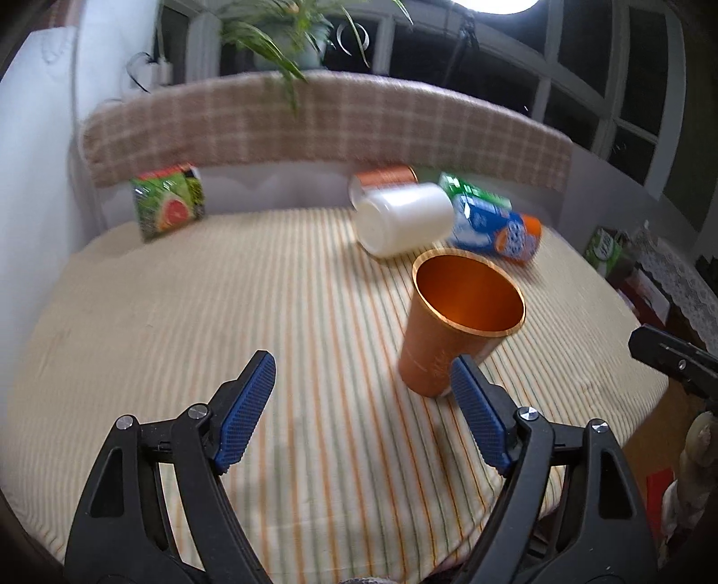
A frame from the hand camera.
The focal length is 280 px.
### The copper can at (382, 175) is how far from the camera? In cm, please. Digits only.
36.1

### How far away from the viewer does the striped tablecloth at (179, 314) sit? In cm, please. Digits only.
20.7

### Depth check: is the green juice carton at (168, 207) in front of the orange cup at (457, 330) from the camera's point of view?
no

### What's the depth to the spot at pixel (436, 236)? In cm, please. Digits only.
30.2

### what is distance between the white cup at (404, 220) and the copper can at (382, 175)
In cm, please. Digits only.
13.1

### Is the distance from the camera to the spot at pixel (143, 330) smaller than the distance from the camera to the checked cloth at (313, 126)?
yes

